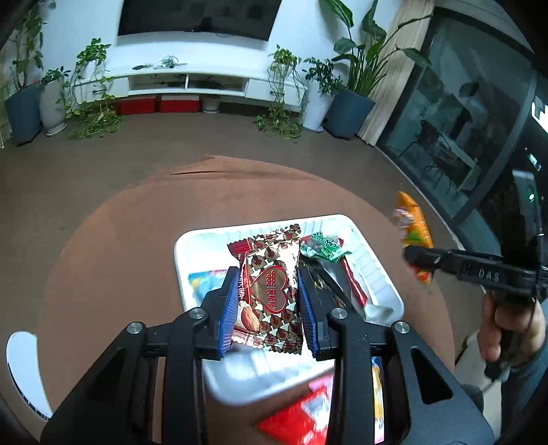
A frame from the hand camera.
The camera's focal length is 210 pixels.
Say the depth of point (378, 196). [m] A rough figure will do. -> 1.71 m
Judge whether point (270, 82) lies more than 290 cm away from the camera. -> nope
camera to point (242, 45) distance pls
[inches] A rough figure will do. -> 61 in
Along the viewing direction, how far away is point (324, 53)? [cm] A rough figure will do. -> 184 cm
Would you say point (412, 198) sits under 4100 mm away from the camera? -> yep
